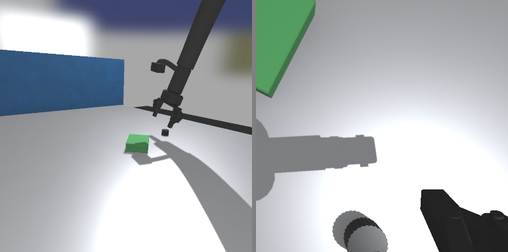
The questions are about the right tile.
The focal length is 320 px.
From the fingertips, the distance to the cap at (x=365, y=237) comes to 5.1 centimeters.
